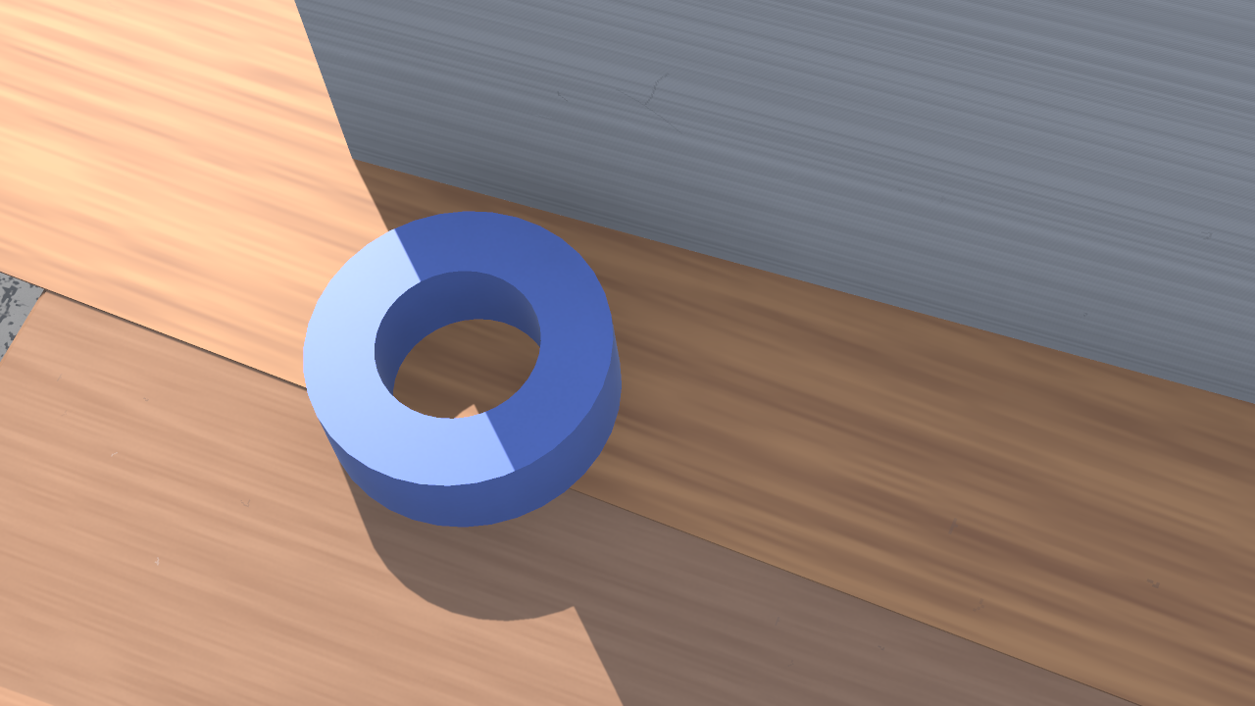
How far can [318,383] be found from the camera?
0.368m

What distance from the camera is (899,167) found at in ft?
1.132

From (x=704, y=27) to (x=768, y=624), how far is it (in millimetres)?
110

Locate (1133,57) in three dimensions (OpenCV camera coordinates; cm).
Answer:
(7.7, -4.5, 29.7)

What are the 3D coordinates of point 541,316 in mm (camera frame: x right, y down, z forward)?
(-16, -7, 371)

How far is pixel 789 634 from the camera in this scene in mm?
357

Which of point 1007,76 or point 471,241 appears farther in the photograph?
point 471,241

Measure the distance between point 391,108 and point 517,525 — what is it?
8.8 cm

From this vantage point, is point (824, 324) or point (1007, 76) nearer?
point (1007, 76)

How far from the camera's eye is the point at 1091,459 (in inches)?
14.49

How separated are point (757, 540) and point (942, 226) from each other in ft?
0.223

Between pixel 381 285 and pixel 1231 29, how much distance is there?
168mm

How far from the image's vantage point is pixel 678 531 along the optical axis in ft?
1.210

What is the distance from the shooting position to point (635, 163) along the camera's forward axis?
0.376m

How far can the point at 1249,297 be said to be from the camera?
1.119 feet

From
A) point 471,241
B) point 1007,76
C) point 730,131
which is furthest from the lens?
point 471,241

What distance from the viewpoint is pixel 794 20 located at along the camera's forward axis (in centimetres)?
31.9

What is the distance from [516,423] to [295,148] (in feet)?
0.313

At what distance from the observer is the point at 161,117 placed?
425mm

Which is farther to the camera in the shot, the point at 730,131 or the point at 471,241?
the point at 471,241

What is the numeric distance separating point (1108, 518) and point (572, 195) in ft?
0.405

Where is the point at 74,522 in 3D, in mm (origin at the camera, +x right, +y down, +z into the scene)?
(-108, 33, 380)

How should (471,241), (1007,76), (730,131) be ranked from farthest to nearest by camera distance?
(471,241), (730,131), (1007,76)
